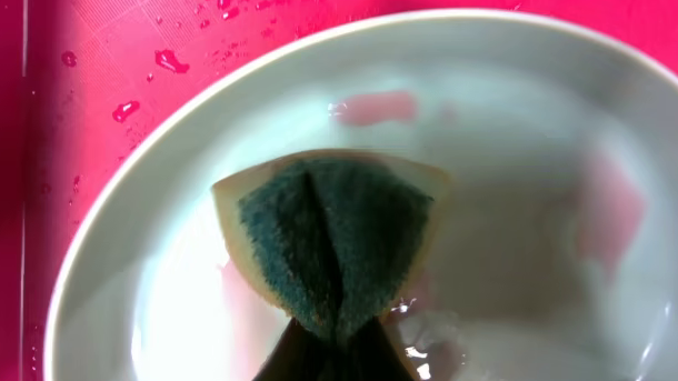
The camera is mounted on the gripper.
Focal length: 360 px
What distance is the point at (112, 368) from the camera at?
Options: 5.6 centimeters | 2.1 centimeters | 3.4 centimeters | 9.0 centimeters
9.0 centimeters
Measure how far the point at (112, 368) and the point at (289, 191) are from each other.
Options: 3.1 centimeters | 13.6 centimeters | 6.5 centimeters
6.5 centimeters
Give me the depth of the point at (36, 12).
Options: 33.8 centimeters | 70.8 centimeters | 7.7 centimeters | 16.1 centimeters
7.7 centimeters
